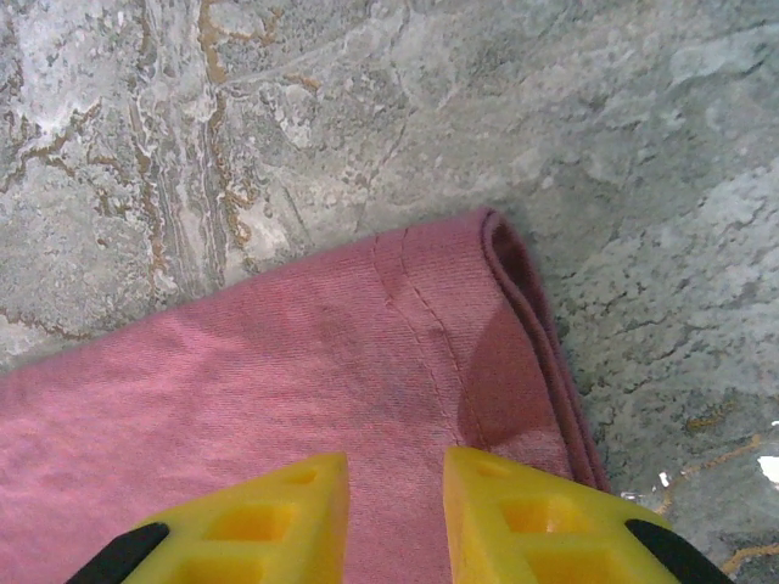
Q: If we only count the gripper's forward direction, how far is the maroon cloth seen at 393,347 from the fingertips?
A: 11 millimeters
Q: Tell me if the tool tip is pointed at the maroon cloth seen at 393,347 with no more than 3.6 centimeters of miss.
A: yes
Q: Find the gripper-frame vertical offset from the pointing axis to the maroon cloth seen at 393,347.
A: up by 22 millimeters
